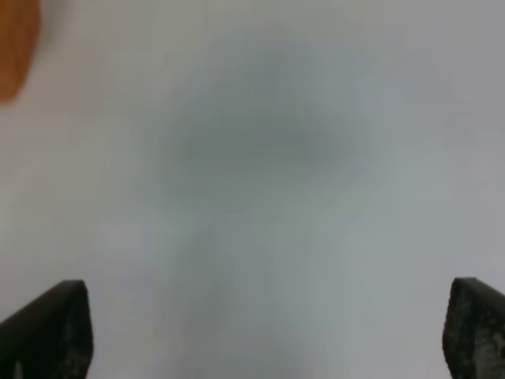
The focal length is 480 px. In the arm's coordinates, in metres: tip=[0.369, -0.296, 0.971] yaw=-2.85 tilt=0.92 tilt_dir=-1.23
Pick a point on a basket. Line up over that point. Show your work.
Basket: at (15, 47)
Where the gripper would land: below the picture
Error right in the picture ≈ -0.193 m
Error up in the picture ≈ 0.257 m
Picture right, in the arm's axes = (cos(yaw), sin(yaw)) = (cos(-2.85), sin(-2.85)) = (-0.958, -0.287)
Picture up, in the arm's axes = (-sin(yaw), cos(yaw)) = (0.287, -0.958)
Move = error right × picture right + error up × picture up = -0.193 × (-0.958, -0.287) + 0.257 × (0.287, -0.958) = (0.259, -0.191) m
Target = tip + move = (0.369, -0.296) + (0.259, -0.191) = (0.628, -0.487) m
Distance to move = √(0.259² + (-0.191)²) = 0.322 m
Lined up already (within 0.02 m)? 0.322 ≥ 0.02, so no
